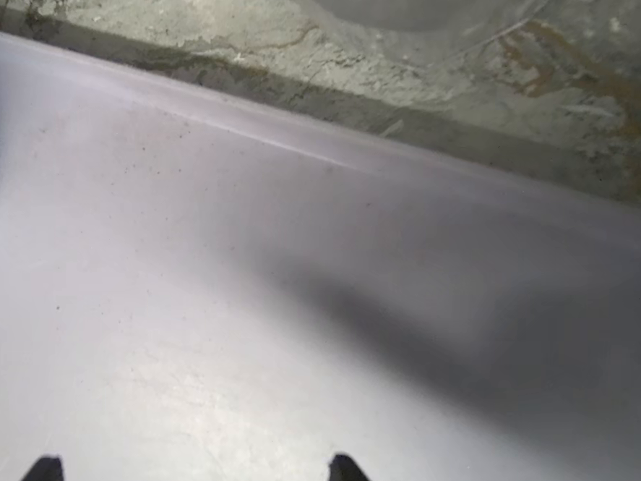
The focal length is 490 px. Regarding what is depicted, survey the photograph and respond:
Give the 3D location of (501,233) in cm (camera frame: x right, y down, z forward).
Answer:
(4.4, -0.2, 14.3)

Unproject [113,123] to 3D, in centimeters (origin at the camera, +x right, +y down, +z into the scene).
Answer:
(-7.4, -3.9, 15.9)

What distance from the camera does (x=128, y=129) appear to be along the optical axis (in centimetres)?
15.8

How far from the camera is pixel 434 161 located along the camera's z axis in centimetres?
14.4

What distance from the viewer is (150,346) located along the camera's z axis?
16.1cm

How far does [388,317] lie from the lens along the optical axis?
0.149 metres

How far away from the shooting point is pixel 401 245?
0.483ft

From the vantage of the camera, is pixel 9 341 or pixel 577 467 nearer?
pixel 577 467

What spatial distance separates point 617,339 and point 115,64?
6.24 inches

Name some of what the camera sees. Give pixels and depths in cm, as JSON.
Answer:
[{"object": "tray", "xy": [200, 312], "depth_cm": 15.8}]

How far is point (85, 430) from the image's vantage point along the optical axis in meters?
0.166

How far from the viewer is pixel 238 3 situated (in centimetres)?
15.2

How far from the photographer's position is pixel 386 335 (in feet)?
0.489

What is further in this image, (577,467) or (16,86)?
(16,86)

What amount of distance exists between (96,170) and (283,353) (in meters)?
0.088

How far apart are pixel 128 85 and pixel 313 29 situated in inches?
2.54
